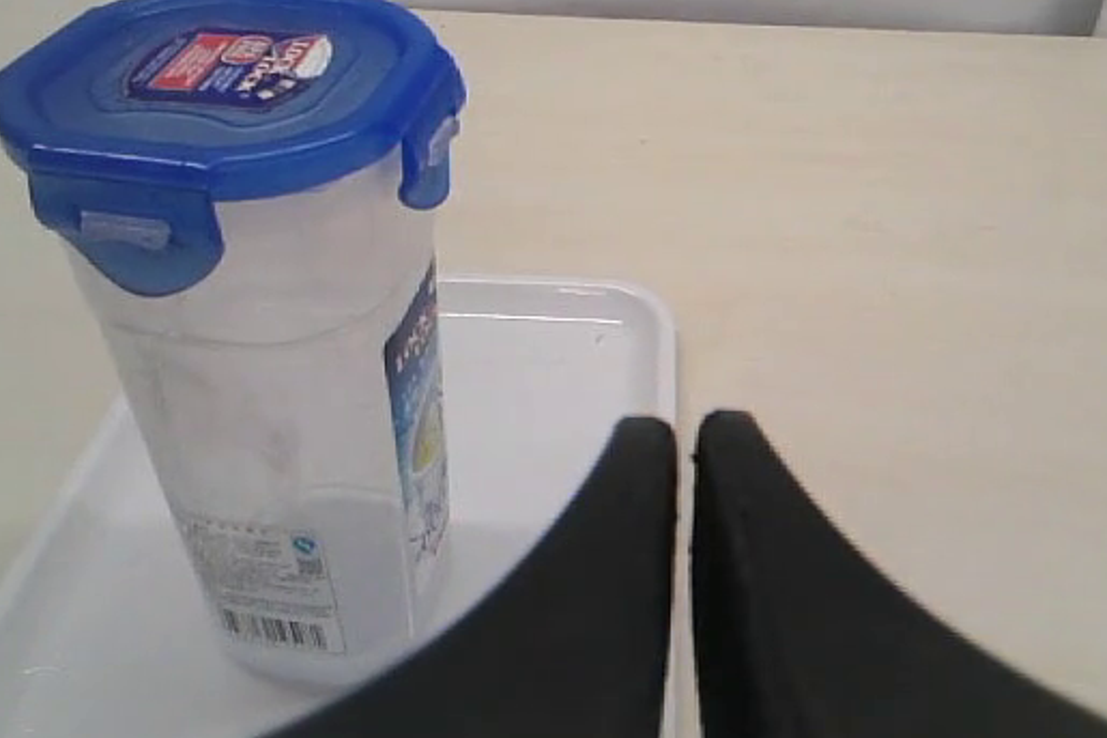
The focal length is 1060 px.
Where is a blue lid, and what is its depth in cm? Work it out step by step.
Location: (177, 102)
Edge pixels: (31, 184), (441, 49)
Size in pixels = sqrt((441 - 31)^2 + (184 - 49)^2) = 432 px
Actual size: about 7.7 cm
Depth = focal length * actual size / size in pixels = 1060 * 7.7 / 432 = 18.9 cm
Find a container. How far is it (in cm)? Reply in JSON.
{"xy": [231, 145], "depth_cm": 18.1}
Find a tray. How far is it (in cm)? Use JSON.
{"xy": [106, 696], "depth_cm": 30.1}
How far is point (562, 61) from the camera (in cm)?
65.3
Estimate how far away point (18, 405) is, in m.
0.388
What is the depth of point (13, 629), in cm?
31.1
